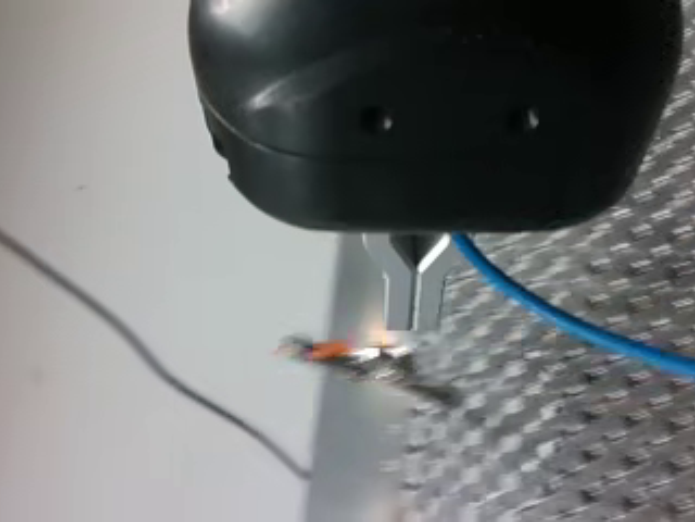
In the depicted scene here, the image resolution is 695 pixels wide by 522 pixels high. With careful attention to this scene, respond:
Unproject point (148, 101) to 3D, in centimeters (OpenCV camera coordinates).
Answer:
(-15.7, -12.6, 53.1)

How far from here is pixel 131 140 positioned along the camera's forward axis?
0.523 meters

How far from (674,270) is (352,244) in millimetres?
181

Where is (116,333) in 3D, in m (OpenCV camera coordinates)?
(-0.164, 0.052, 0.473)

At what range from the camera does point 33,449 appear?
1.534ft

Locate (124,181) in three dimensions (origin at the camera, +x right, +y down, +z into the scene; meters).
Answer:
(-0.169, -0.060, 0.510)

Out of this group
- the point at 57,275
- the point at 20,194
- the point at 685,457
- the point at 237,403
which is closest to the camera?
the point at 685,457

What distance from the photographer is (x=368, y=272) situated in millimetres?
400

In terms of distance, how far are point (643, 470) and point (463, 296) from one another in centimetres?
12.7

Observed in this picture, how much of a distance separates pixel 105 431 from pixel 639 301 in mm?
351

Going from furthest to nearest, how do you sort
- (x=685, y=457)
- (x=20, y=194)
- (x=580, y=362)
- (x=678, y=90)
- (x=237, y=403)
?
1. (x=20, y=194)
2. (x=237, y=403)
3. (x=678, y=90)
4. (x=580, y=362)
5. (x=685, y=457)

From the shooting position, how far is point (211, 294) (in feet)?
1.491

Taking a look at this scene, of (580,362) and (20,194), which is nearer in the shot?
(580,362)

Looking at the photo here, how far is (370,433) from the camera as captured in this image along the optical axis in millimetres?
372

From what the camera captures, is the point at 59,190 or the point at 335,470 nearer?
the point at 335,470

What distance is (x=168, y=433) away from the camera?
1.434 ft

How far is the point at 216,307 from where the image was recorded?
1.475ft

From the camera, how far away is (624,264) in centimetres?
35.0

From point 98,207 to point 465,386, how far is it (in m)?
0.315

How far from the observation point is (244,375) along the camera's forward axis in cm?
42.6

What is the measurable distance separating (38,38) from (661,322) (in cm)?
54.2

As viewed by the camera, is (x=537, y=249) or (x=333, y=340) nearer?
(x=537, y=249)

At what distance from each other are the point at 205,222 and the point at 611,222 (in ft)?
0.892
